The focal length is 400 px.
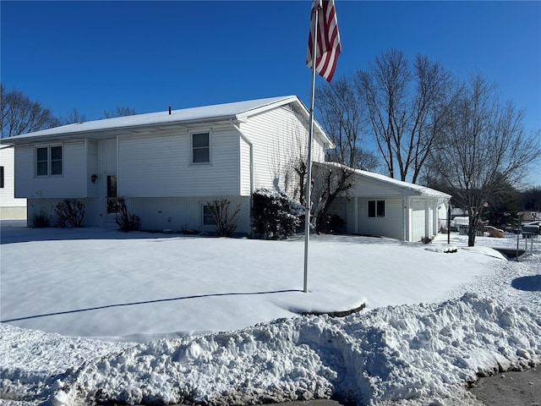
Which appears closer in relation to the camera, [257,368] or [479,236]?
[257,368]

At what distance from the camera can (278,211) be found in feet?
50.6

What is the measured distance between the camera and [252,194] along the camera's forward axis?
15891mm

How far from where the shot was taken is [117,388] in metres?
4.01

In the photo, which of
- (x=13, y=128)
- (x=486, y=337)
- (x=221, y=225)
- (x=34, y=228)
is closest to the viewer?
(x=486, y=337)

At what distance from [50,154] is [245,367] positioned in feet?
62.6

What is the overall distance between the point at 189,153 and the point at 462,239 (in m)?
17.4

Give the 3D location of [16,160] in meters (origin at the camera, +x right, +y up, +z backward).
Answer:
(-13.15, 2.21, -20.53)

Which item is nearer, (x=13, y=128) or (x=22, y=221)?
(x=22, y=221)

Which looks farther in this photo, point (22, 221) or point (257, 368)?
point (22, 221)

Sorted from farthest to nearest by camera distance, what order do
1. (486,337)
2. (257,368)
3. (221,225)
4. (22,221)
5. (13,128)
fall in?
(13,128), (22,221), (221,225), (486,337), (257,368)

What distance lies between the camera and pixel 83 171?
61.2 feet

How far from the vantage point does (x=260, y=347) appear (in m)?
4.72

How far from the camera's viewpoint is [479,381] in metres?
4.39

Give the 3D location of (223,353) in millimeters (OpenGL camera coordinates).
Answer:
(-540, -1736, -4562)

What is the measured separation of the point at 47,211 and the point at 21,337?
17.0m

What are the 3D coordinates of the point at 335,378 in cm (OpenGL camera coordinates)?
(71, -192, -433)

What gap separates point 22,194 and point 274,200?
1374cm

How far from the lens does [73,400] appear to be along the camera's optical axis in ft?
12.5

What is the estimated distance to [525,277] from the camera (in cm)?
1020

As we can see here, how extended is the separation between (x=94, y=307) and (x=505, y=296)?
305 inches

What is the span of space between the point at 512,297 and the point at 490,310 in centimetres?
259

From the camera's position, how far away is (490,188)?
19266mm
